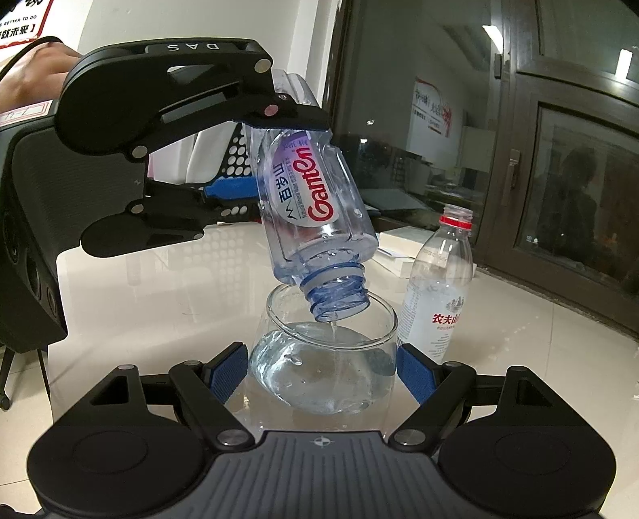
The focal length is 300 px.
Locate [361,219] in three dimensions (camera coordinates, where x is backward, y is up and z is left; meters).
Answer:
(-0.146, 0.020, -0.020)

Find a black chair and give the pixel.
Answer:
(3, 401)

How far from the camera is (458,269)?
25.8 cm

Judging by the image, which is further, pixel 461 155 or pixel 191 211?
pixel 461 155

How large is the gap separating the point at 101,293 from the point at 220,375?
15.35 inches

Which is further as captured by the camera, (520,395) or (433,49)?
(433,49)

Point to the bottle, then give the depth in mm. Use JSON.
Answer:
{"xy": [312, 214], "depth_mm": 139}

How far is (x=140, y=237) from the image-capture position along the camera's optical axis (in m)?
0.162

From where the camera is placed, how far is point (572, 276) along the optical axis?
1.784 feet

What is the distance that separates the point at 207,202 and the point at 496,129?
77.6cm

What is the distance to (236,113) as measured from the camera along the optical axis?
4.75 inches

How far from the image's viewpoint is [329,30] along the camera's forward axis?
934 millimetres

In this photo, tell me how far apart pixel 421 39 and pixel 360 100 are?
0.326 meters

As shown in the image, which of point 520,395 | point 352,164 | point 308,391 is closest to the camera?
point 520,395

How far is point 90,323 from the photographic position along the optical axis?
28.6 cm

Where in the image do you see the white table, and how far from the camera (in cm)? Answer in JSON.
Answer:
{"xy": [522, 319], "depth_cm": 46.0}

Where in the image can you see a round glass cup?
(324, 360)

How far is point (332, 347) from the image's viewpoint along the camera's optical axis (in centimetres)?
11.4

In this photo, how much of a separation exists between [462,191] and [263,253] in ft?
1.872

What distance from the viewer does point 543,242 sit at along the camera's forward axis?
0.611 metres

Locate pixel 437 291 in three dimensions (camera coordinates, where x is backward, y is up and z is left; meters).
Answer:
(-0.262, -0.028, -0.109)
